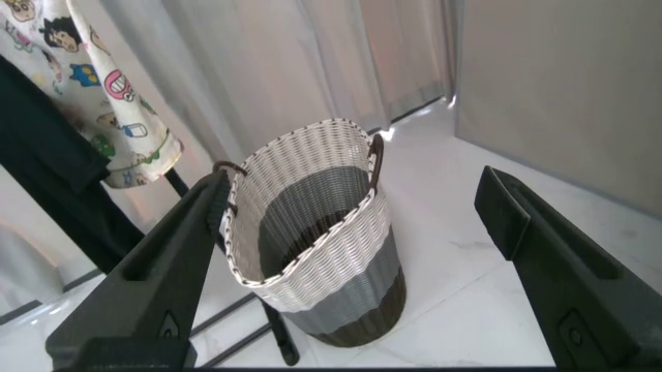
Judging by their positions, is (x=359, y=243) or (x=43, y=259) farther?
(x=43, y=259)

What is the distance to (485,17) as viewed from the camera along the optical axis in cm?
111.3

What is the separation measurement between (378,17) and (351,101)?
37.3 cm

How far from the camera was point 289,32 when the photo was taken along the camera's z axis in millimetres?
1312

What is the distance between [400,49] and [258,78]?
682mm

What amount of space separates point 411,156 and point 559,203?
58.1 centimetres

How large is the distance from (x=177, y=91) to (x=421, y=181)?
3.204 ft

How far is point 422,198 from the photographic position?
1.210 meters

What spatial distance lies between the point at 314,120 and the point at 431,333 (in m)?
1.020

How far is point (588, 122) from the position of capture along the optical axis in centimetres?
94.4

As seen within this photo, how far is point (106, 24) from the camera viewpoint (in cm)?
107.3

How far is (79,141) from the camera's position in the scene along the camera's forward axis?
52.9cm

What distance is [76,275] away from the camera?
1.416 meters

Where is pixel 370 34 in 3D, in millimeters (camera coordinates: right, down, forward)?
(185, -663, 1445)

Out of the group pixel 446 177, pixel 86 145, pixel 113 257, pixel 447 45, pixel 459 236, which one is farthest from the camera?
pixel 447 45

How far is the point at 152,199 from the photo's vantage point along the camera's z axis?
4.706 ft

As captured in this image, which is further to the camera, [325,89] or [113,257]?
[325,89]

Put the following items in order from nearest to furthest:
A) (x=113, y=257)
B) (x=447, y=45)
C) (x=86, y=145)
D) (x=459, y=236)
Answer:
(x=86, y=145)
(x=113, y=257)
(x=459, y=236)
(x=447, y=45)

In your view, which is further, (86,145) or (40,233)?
(40,233)

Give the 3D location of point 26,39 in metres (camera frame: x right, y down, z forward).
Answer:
(-0.450, -0.220, 0.492)

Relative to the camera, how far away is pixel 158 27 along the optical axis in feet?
3.685

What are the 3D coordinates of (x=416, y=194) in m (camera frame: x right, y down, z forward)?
(0.326, 0.029, 1.239)

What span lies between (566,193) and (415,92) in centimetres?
87.7
